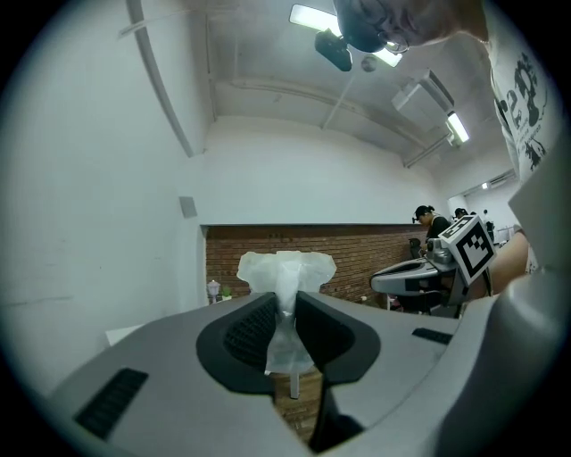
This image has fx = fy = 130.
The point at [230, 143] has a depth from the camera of 1739 millimeters.
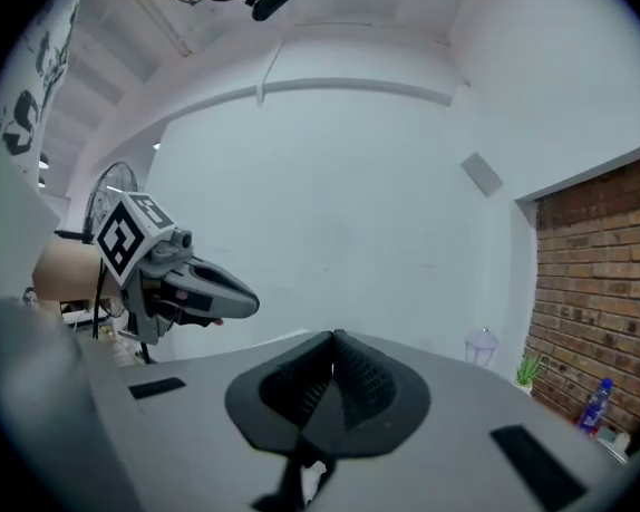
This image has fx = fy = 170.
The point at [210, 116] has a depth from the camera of 1029 millimeters.
